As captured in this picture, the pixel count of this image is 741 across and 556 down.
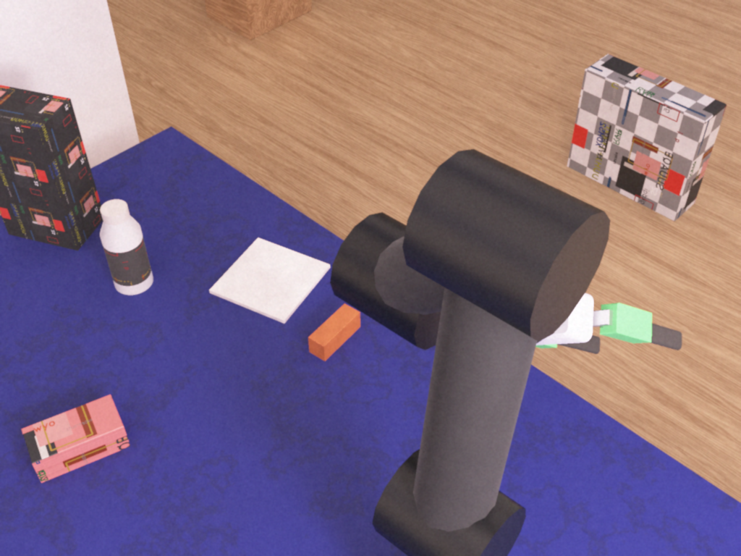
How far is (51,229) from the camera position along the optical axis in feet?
3.629

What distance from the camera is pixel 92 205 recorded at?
1.129 meters

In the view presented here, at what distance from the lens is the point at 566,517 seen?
0.849m

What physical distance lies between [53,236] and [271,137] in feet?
4.753

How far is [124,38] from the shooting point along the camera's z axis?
291.4cm

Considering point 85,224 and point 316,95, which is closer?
point 85,224

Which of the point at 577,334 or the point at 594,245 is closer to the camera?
the point at 594,245

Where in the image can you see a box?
[75, 438]

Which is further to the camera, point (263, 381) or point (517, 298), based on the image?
point (263, 381)

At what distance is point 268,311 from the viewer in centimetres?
103.7

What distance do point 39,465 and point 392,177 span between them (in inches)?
64.20

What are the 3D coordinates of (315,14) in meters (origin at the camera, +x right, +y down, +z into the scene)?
(-0.188, -0.895, 3.016)

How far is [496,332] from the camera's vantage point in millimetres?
478

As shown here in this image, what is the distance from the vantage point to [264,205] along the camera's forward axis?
118.2 centimetres

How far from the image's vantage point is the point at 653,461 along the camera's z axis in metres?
0.894

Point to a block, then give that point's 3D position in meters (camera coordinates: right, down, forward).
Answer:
(334, 331), at (-0.040, 0.060, 0.986)

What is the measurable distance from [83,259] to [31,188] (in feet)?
0.351

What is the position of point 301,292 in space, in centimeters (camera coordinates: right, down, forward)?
(-8.3, 1.7, 106.0)

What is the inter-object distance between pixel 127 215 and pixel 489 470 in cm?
59.7
